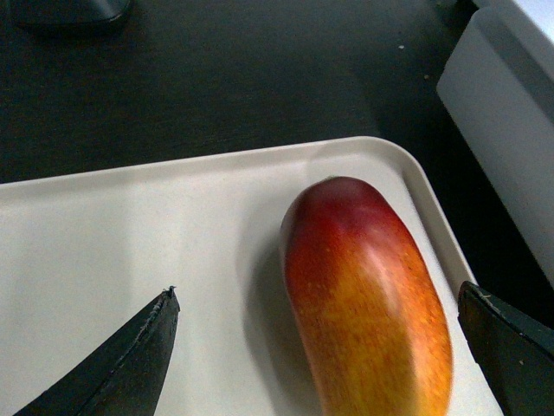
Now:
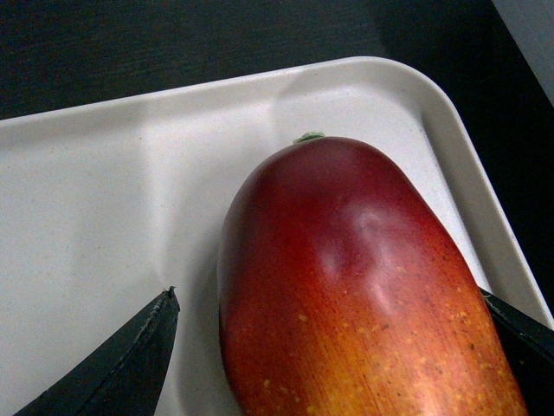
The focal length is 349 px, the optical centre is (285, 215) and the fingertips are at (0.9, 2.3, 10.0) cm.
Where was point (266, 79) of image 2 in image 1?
[303, 147]
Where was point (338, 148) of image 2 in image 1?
[350, 179]
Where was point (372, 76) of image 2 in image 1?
[371, 149]
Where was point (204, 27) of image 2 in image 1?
[264, 114]
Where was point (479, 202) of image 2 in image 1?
[437, 225]
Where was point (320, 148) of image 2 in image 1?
[338, 181]
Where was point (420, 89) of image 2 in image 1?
[400, 157]
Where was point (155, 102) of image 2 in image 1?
[237, 158]
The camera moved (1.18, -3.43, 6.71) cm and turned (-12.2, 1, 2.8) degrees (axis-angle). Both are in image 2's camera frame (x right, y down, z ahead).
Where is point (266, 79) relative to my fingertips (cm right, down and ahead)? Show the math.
Match in image 1: (303, 147)
Lens distortion: small
Without the rotation = (303, 147) rotated by (12.2, -1, -2.8) degrees = (292, 65)
Disparity in x = 292 − 266 = 26 px
Pixels from centre = 292 − 285 = 7 px
Depth = (focal length × move right − pixels from centre × move ahead) / disparity = (349 × 1.18 − 7 × 6.71) / 26 = (411.82 − 46.97) / 26 = 364.85 / 26 = 14.0 cm
Right of the camera = (x − centre x) × depth / focal length = (266 − 285) × 14.0 / 349 = -0.8 cm
Down from the camera = (y − centre y) × depth / focal length = (79 − 215) × 14.0 / 349 = -5.5 cm
From the fingertips = (right, down, depth) − fingertips = (-0.8, -5.5, 14.0) − (0.9, 2.3, 10.0) = (-1.7, -7.8, 4.0) cm
Between the fingers? no
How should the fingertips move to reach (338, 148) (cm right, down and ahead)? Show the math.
Match in image 1: (350, 179)
Lens distortion: small
Without the rotation = (350, 179) rotated by (12.2, -1, -2.8) degrees = (343, 98)
Disparity in y = 98 − 148 = -50 px
Pixels from centre = 98 − 215 = -117 px
Depth = (focal length × move down − pixels from centre × move ahead) / disparity = (349 × (-3.43) − (-117) × 6.71) / (-50) = (-1197.07 − (-785.07)) / (-50) = -412 / (-50) = 8.2 cm
Right of the camera = (x − centre x) × depth / focal length = (338 − 285) × 8.2 / 349 = 1.2 cm
Down from the camera = (y − centre y) × depth / focal length = (148 − 215) × 8.2 / 349 = -1.6 cm
From the fingertips = (right, down, depth) − fingertips = (1.2, -1.6, 8.2) − (0.9, 2.3, 10.0) = (0.3, -3.9, -1.8) cm
Between the fingers? no
